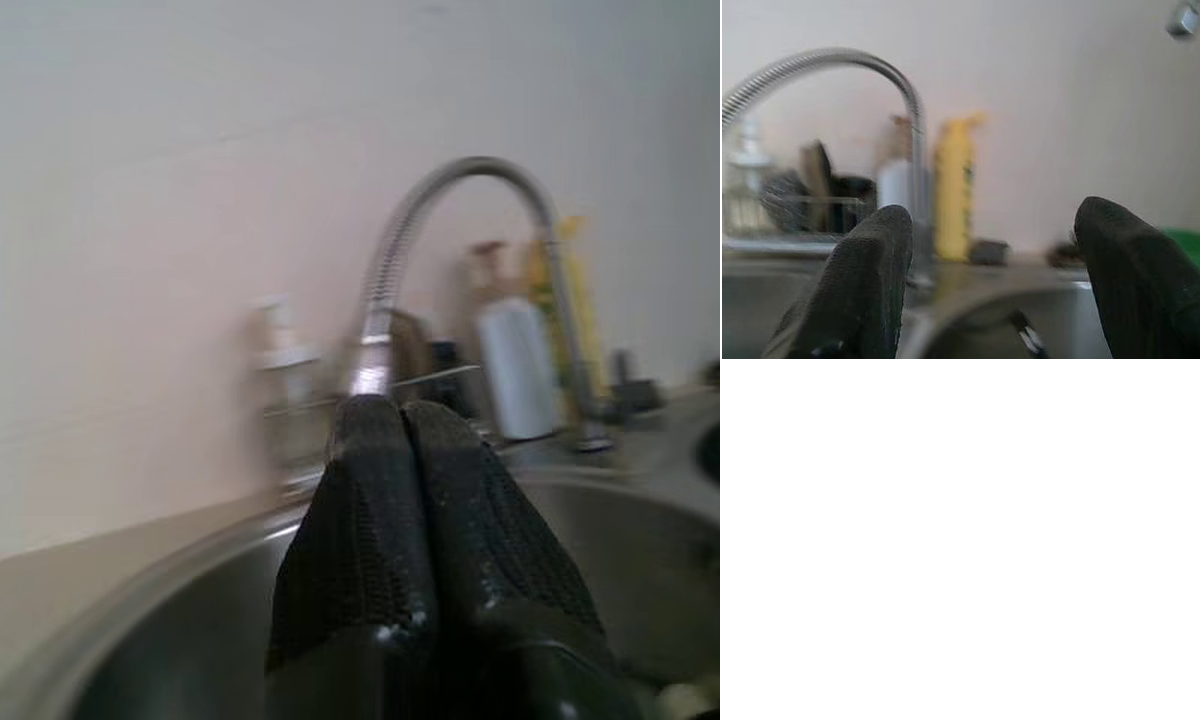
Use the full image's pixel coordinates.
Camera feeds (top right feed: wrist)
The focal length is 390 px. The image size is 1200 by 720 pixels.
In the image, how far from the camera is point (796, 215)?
485 millimetres

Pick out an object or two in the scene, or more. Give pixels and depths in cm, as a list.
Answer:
- yellow bottle (954, 188): 49.5 cm

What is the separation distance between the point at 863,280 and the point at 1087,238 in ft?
0.186

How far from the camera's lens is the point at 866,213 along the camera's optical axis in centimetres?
49.3

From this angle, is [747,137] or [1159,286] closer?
[1159,286]

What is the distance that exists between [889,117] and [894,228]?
0.462 meters

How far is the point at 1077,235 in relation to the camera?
0.336 ft

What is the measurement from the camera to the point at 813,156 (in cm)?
47.1

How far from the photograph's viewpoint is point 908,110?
0.418 meters

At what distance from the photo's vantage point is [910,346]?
31.6 centimetres

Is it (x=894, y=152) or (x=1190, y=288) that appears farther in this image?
(x=894, y=152)

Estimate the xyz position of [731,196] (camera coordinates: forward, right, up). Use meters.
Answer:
(0.505, -0.302, -0.022)

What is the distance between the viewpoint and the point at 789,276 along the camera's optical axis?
45.8 centimetres

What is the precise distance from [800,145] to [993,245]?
0.986ft

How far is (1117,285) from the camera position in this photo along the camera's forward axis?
0.246 feet

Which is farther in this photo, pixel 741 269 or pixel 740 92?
pixel 741 269

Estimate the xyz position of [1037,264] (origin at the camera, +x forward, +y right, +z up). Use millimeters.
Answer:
(514, 102, -114)
